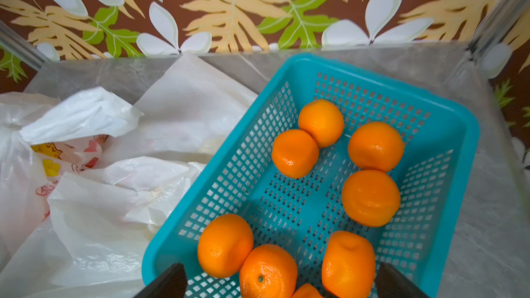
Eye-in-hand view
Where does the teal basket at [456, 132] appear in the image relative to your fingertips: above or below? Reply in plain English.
The teal basket at [456, 132] appears above the fingertips in the image.

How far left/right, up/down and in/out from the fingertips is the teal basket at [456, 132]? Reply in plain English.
20.4cm right, 1.4cm up and 15.9cm forward to reach the teal basket at [456, 132].

